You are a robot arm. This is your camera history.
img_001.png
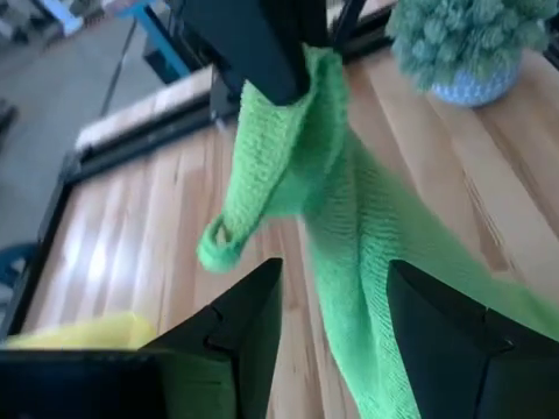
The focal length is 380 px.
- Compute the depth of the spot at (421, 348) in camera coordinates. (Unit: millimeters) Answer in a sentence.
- I'd estimate 80 mm.
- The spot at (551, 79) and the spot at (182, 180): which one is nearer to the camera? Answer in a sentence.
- Pretty sure it's the spot at (551, 79).
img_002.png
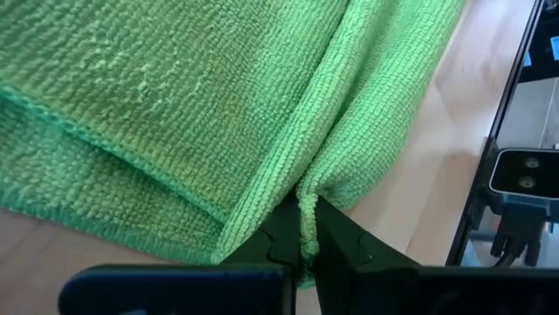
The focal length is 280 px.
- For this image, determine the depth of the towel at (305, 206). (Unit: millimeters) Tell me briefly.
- Maybe 95 mm.
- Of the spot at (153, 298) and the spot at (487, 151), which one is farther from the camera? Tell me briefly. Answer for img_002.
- Probably the spot at (487, 151).
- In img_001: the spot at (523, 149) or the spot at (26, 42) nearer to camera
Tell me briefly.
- The spot at (523, 149).
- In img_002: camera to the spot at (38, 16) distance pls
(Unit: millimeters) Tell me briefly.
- 64 mm.
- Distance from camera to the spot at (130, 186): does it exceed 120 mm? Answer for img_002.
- No.
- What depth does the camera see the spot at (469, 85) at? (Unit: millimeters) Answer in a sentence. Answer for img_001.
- I'd estimate 341 mm.
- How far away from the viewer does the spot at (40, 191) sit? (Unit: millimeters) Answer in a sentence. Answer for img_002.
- I'd say 66 mm.
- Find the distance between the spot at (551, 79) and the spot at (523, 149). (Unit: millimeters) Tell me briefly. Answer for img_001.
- Roughly 91 mm.
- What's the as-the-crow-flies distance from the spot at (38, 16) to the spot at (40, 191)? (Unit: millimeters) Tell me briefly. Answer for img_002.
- Just about 40 mm.
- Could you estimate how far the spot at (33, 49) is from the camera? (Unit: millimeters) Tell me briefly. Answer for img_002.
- About 64 mm from the camera.
